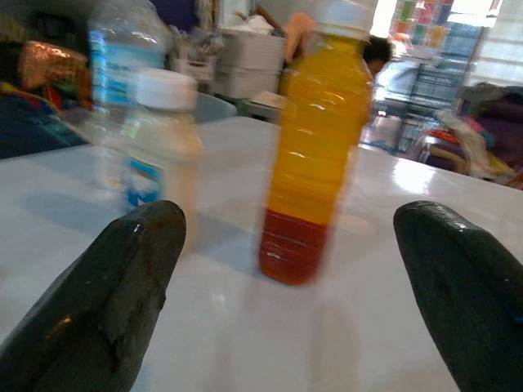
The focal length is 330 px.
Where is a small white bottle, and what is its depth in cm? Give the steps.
Location: (164, 147)
Opposite edges: (127, 159), (200, 159)
Size in the image = 200 - 127 = 73 px
True size ≈ 5.1 cm
Distance from the camera = focal length * true size / size in the image = 330 * 5.1 / 73 = 23.1 cm
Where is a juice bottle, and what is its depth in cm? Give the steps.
Location: (325, 113)
Opposite edges: (281, 133), (356, 146)
Size in the image = sqrt((356 - 281)^2 + (146 - 133)^2) = 76 px
True size ≈ 5.1 cm
Distance from the camera = focal length * true size / size in the image = 330 * 5.1 / 76 = 22.1 cm
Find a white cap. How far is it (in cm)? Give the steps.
Location: (167, 90)
Opposite edges: (135, 86), (196, 93)
Size in the image = sqrt((196 - 135)^2 + (93 - 86)^2) = 61 px
True size ≈ 3.9 cm
Distance from the camera = focal length * true size / size in the image = 330 * 3.9 / 61 = 21.1 cm
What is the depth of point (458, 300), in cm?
7.0
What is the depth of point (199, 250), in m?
0.280
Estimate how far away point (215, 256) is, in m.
0.276
